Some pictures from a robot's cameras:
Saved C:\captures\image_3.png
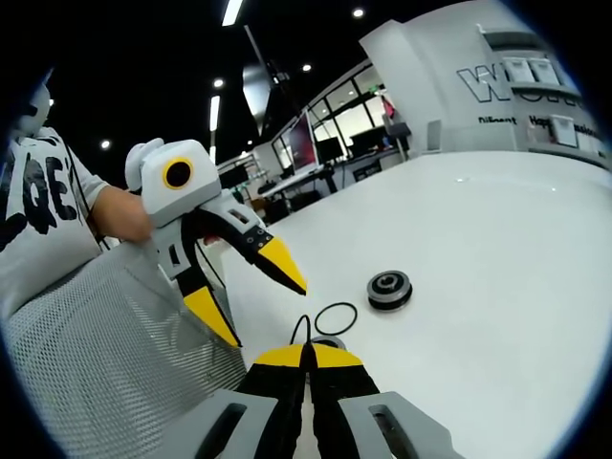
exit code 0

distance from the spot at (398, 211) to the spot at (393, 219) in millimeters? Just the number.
37
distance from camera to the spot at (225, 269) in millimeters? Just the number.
447
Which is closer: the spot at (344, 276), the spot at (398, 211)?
spot at (344, 276)
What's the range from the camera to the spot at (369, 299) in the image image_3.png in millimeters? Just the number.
179
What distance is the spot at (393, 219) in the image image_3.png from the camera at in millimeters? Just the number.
344
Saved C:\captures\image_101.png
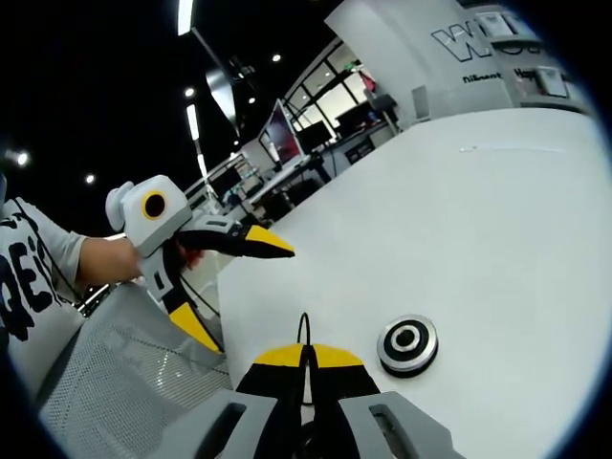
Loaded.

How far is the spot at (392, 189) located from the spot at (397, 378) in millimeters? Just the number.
333
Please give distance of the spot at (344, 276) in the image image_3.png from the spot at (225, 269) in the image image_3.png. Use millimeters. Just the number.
313
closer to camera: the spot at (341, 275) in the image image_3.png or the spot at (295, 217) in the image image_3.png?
spot at (341, 275) in the image image_3.png
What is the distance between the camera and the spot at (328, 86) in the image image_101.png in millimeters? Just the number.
2665
